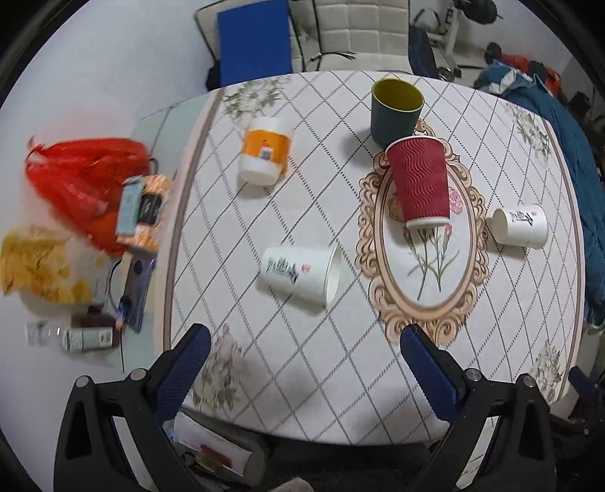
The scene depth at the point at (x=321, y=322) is 31 centimeters.
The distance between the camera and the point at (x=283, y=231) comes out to 34 centimeters.
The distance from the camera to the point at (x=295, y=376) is 31 centimeters.
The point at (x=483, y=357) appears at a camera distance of 26 centimeters.
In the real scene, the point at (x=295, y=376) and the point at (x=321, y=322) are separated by 9 centimeters, point to point.
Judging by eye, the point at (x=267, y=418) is 30 centimeters from the camera.
